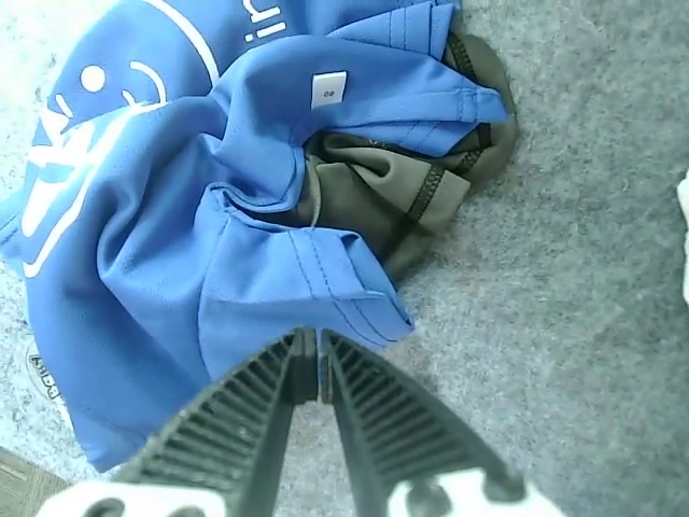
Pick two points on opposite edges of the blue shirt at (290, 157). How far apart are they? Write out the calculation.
Actual size ≈ 19.2 cm
Edges: (23, 276), (467, 79)
Apparent size = sqrt((467 - 23)^2 + (276 - 79)^2) = 486 px
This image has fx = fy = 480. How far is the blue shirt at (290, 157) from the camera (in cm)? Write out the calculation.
Distance from the camera = focal length * actual size / apparent size = 480 * 19.2 / 486 = 19.0 cm
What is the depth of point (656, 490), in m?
0.224
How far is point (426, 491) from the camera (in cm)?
7.6
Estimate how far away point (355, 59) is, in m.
0.194
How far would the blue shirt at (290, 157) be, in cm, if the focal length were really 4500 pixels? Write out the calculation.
Distance from the camera = focal length * actual size / apparent size = 4500 * 19.2 / 486 = 177.8 cm
